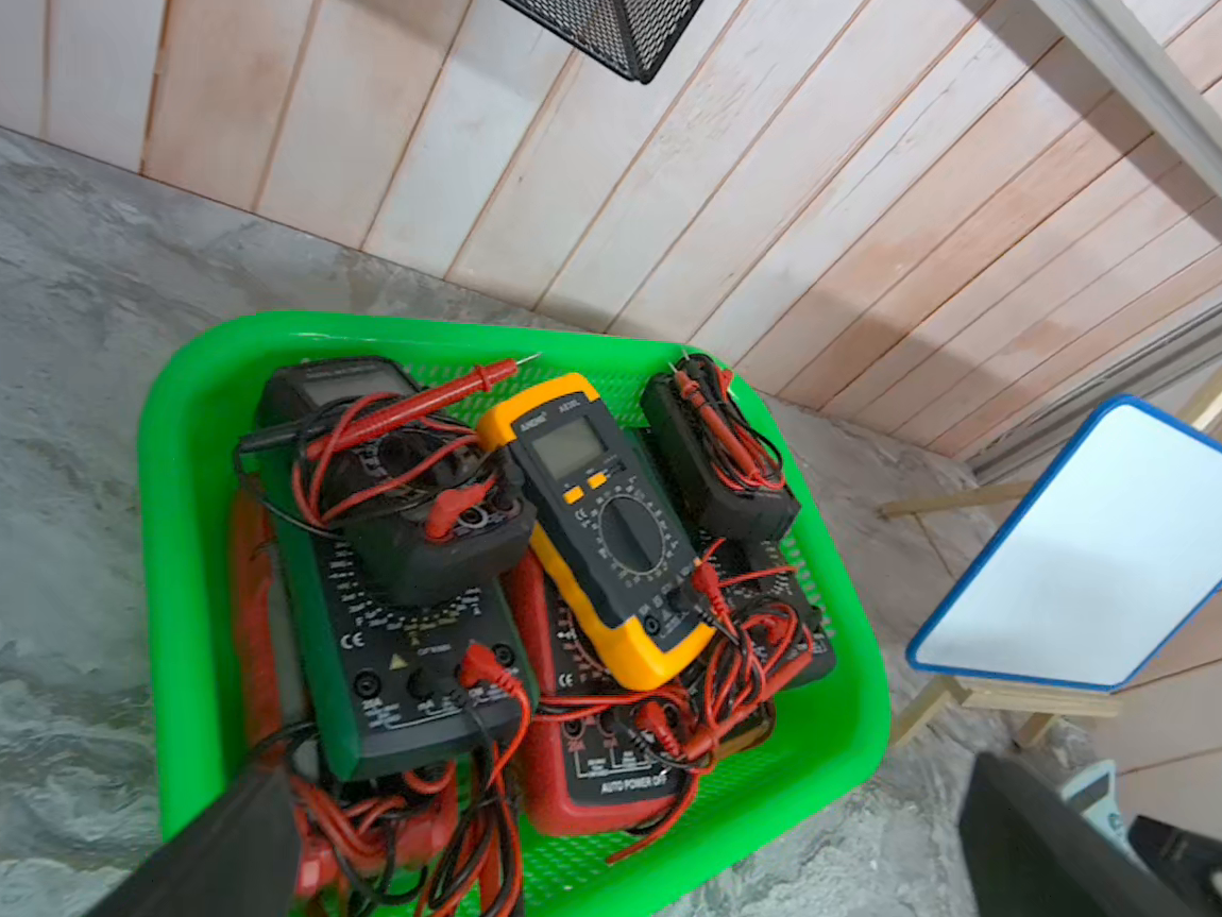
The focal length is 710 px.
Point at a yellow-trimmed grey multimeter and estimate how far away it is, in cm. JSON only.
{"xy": [615, 549], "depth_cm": 32.2}
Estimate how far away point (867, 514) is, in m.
0.691
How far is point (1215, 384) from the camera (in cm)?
45.0
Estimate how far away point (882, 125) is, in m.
0.513
